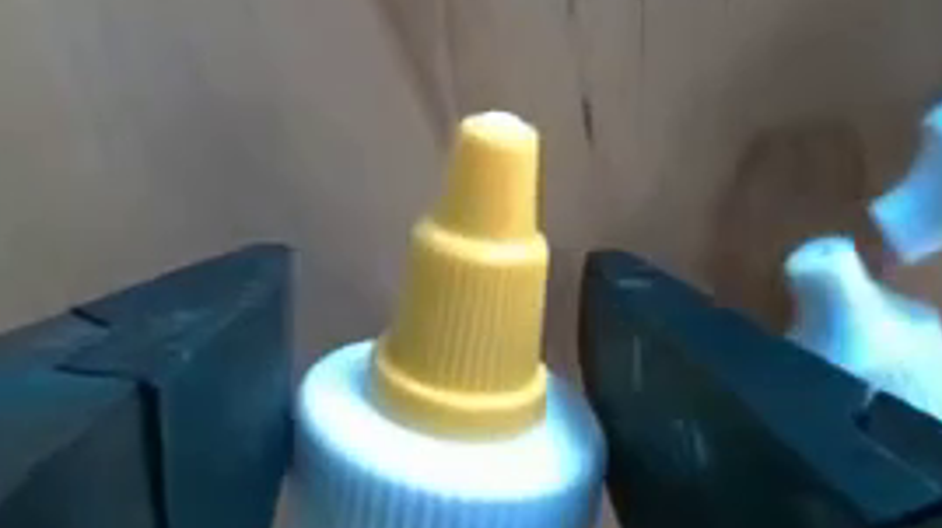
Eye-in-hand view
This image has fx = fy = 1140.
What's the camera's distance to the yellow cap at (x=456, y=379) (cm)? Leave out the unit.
9.2
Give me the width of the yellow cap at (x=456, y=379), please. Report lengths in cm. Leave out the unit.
1.1
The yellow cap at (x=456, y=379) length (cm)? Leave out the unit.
2.5
